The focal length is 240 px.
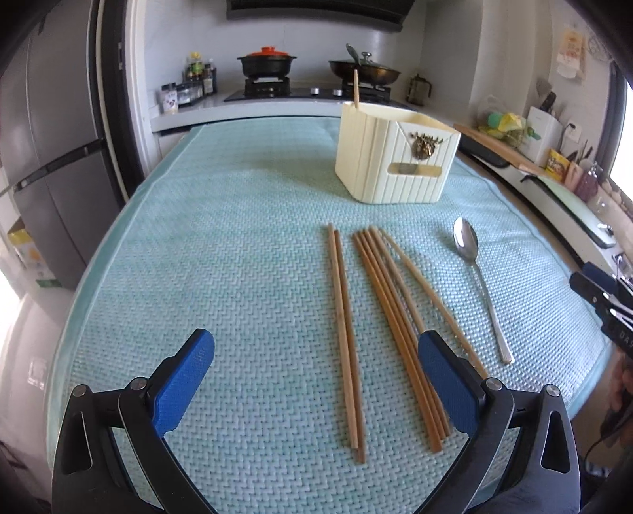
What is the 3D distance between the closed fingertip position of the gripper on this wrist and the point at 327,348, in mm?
64

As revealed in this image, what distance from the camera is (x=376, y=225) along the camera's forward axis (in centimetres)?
30.4

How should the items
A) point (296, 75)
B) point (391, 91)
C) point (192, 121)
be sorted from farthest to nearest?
point (391, 91) → point (296, 75) → point (192, 121)

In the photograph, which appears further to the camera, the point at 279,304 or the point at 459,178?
the point at 459,178

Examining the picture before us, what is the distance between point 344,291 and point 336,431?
12.4 cm

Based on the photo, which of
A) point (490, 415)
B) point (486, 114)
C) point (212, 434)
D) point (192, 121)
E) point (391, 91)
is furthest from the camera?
point (391, 91)

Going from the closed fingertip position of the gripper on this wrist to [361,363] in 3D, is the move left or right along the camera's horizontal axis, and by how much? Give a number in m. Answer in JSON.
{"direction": "right", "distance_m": 0.037}

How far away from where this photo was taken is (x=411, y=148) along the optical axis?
11.02 inches

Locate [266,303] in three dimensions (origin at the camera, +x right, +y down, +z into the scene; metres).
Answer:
(-0.043, 0.037, 0.211)

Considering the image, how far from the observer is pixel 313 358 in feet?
0.582

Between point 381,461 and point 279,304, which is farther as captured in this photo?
point 279,304

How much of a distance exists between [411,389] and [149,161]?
90.7 centimetres

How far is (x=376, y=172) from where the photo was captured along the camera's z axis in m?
0.301

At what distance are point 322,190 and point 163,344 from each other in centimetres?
29.4

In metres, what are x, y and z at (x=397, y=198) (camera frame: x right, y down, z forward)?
(0.123, -0.094, 0.337)

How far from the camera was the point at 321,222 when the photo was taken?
0.986 feet

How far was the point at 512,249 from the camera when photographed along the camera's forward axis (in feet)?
0.974

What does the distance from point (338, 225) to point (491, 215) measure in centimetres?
32.0

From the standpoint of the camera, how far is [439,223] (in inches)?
12.50

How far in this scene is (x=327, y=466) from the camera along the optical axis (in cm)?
11.7

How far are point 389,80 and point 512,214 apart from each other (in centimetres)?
80.5

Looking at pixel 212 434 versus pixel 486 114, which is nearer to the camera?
pixel 212 434

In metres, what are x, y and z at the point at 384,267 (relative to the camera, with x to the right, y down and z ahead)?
(0.072, 0.005, 0.246)

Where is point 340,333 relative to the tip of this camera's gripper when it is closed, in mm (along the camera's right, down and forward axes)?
(21, 23, 59)

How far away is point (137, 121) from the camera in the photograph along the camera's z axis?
20.71 inches

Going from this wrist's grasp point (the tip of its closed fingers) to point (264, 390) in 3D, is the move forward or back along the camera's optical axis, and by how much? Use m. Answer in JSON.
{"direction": "forward", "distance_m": 0.025}

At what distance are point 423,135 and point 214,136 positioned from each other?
528 mm
